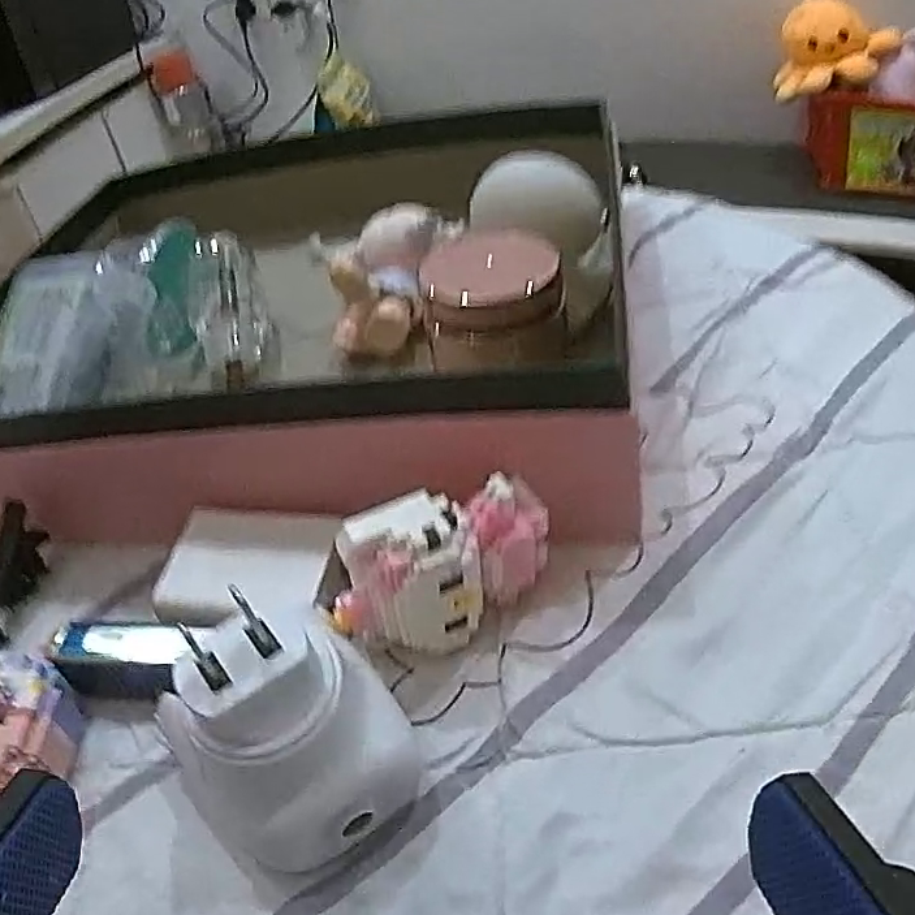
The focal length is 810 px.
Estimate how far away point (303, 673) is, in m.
0.156
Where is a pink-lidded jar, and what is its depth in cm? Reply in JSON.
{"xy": [492, 286], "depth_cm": 22.5}
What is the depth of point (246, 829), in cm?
16.4
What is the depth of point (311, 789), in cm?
16.1
